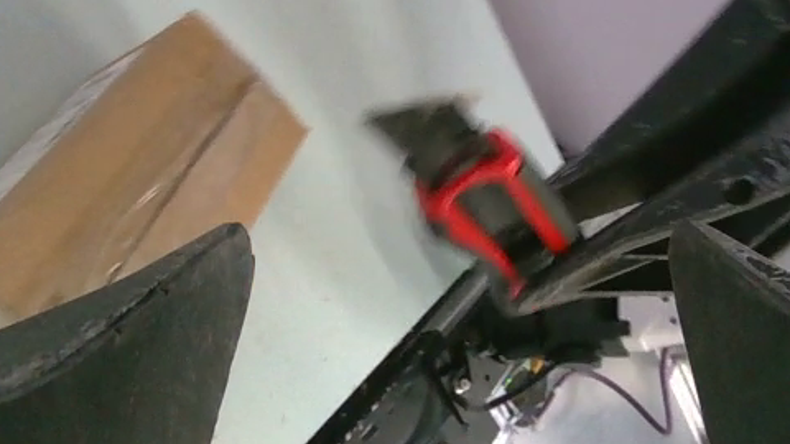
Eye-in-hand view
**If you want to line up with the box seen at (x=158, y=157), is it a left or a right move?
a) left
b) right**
a) left

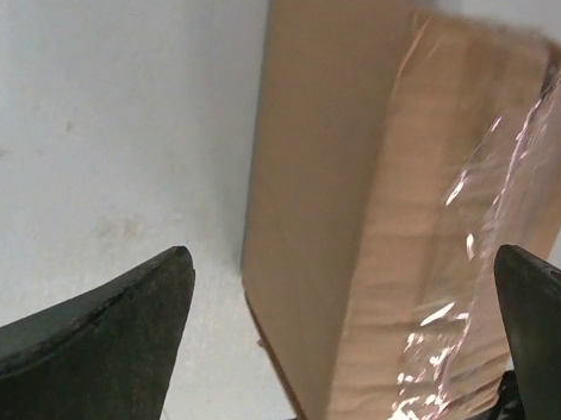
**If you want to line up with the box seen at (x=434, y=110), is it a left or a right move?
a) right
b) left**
a) right

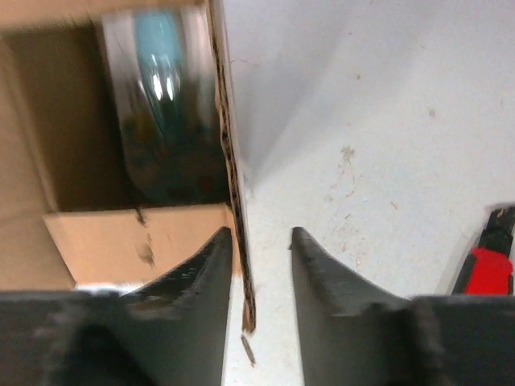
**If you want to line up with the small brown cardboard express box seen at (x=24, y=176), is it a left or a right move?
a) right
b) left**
b) left

